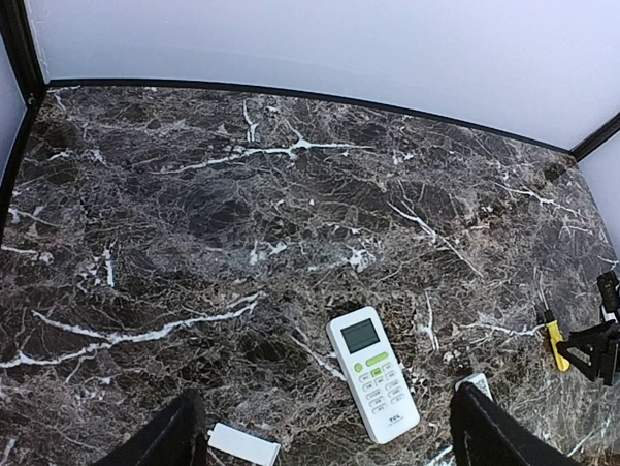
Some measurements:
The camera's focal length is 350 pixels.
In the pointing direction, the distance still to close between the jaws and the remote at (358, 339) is 7.8 in.
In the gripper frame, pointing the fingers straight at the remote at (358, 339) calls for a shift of 1.3 in right and 6.3 in down.
